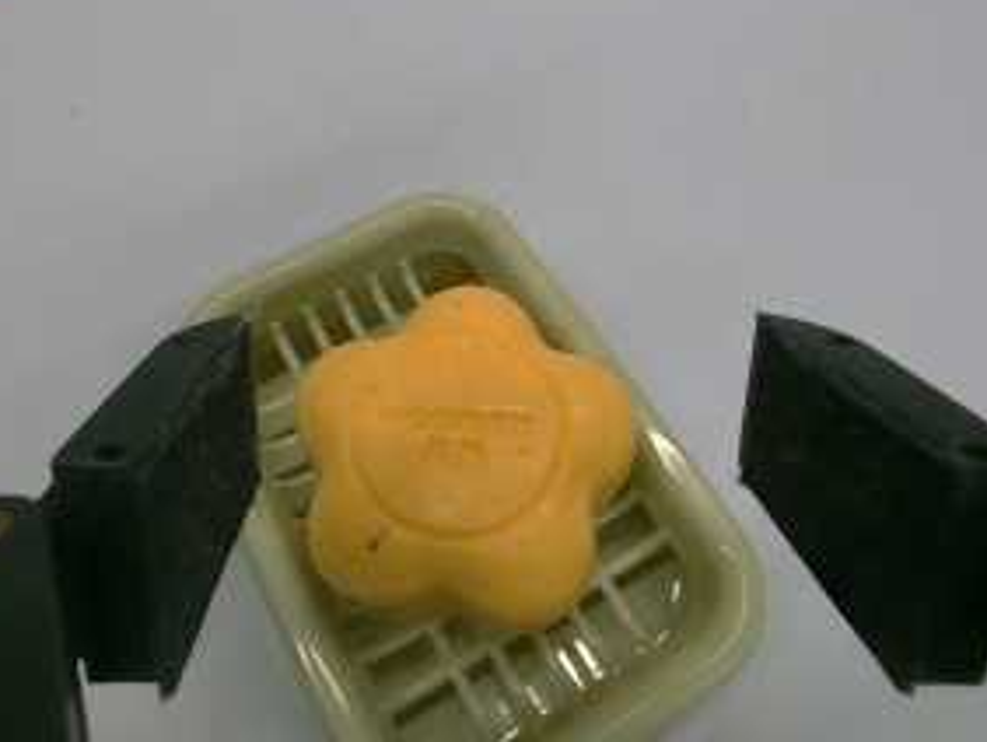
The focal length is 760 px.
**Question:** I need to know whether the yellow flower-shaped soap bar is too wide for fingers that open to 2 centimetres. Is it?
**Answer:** yes

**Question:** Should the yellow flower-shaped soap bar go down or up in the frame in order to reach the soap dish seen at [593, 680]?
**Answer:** down

